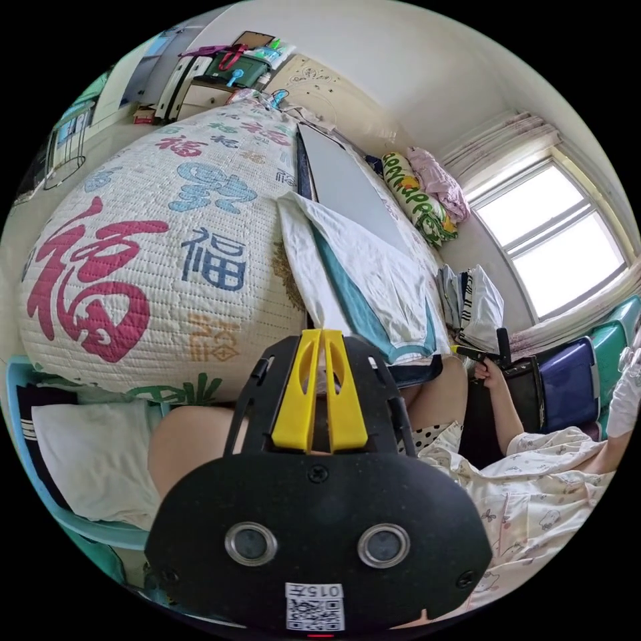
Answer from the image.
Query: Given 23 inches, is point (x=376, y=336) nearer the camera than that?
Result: Yes
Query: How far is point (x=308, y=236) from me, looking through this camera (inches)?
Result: 13.0 inches
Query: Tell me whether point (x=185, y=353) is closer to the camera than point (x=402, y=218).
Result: Yes
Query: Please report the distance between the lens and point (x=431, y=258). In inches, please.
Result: 48.2 inches
